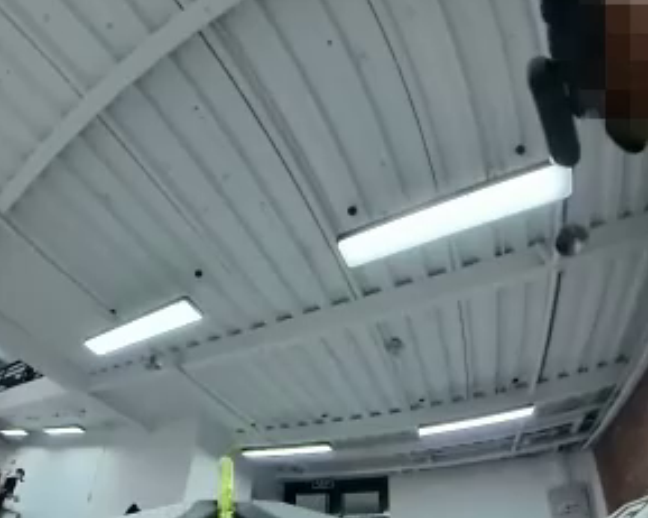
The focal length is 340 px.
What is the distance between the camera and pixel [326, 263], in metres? around 2.42 meters
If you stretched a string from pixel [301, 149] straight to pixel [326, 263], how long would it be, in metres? around 0.82 meters
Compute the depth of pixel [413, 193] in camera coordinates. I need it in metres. around 2.11 meters
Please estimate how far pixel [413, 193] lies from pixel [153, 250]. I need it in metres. around 1.76 meters
